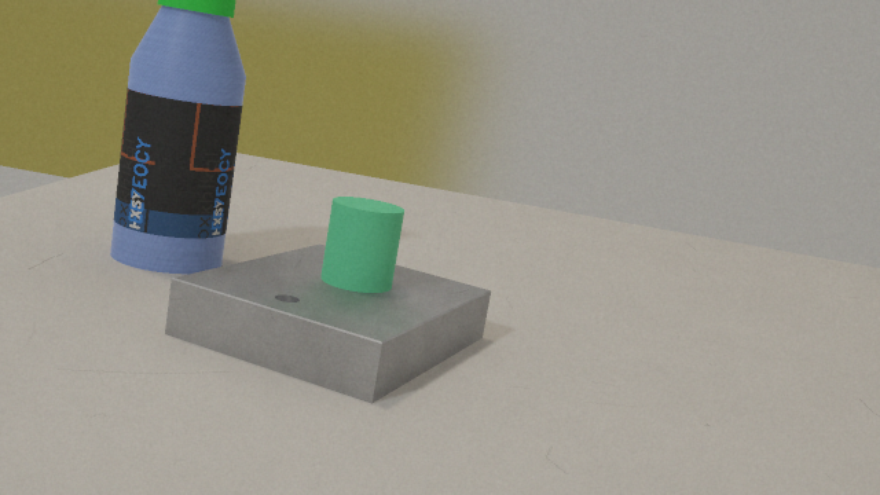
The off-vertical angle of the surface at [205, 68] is 21 deg.
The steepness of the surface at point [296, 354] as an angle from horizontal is 90 deg.
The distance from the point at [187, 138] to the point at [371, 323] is 12.7 cm.
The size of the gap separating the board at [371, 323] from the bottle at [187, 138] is 3.9 cm.
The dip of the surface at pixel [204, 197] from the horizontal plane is 90 deg.
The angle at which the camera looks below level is 12 deg.
